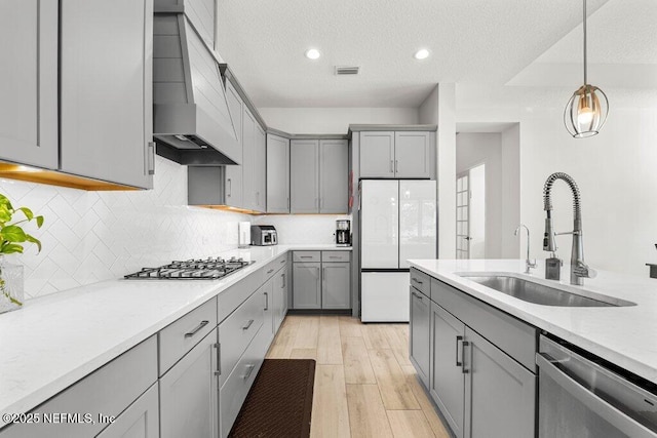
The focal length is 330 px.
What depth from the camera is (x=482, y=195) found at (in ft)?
20.9

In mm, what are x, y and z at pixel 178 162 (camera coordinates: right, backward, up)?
(-1142, -2488, 429)

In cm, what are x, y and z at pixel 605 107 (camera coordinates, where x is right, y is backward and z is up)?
(410, -486, 166)

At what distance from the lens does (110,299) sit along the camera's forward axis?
127 centimetres

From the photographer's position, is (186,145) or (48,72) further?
(186,145)

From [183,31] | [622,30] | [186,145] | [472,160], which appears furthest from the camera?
[472,160]

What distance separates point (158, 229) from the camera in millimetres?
2240

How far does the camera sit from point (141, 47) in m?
1.40

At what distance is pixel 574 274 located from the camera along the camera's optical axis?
4.99ft

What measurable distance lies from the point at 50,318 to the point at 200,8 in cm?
204

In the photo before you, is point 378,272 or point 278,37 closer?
point 278,37

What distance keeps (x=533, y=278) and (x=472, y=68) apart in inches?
110

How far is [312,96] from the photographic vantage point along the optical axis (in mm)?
4406

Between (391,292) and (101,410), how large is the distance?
344 centimetres

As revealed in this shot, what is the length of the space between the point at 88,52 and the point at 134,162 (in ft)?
1.37

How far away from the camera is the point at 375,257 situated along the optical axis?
391cm

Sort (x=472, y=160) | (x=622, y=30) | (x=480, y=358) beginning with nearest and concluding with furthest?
(x=480, y=358) → (x=622, y=30) → (x=472, y=160)

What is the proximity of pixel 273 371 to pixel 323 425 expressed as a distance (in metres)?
0.81

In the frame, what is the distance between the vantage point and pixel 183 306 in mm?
1145

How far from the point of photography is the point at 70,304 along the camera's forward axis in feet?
3.93

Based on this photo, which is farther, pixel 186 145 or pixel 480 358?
pixel 186 145

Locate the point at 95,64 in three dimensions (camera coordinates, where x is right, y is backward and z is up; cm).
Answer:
(-79, -112, 53)

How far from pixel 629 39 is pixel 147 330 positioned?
4.57 m
